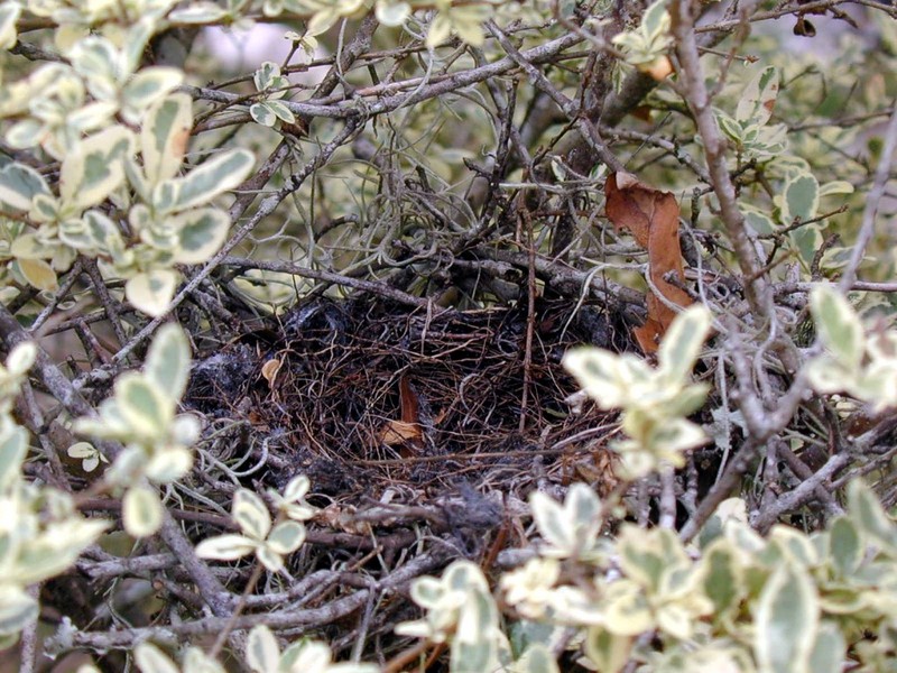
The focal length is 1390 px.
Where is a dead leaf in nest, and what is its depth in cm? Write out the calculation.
Position in the image: (656, 240)
Opposite edges: (631, 175), (656, 350)
Apparent size = sqrt((656 - 631)**2 + (350 - 175)**2) = 177 px
Real size ~ 5.1 cm
Depth = focal length * real size / apparent size = 1390 * 5.1 / 177 = 40.1 cm
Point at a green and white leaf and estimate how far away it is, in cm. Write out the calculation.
Position in the image: (211, 178)
Opposite edges: (169, 209), (251, 155)
Apparent size = sqrt((251 - 169)**2 + (209 - 155)**2) = 98 px
Real size ~ 2.1 cm
Depth = focal length * real size / apparent size = 1390 * 2.1 / 98 = 29.8 cm
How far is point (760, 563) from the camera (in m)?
0.28
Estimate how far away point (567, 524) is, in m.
0.29
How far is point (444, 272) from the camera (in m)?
0.44
